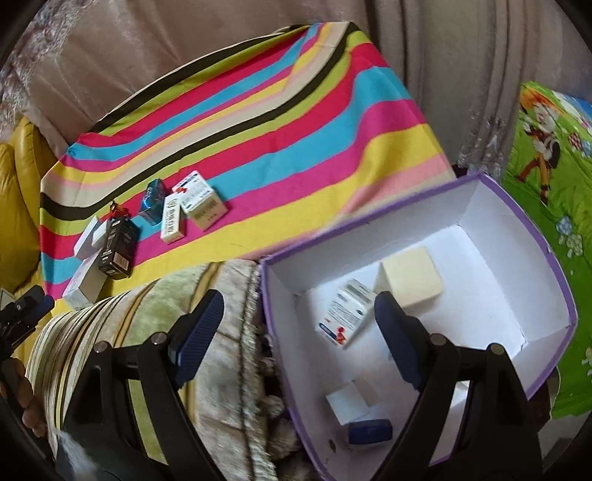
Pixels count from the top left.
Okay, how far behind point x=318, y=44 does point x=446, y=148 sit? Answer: 41.2 centimetres
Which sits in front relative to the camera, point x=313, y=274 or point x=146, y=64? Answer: point x=313, y=274
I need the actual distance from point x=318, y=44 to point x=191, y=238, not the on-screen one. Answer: 48.6 centimetres
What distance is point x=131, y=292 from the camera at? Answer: 18.0 centimetres
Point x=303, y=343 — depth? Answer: 24.2 centimetres
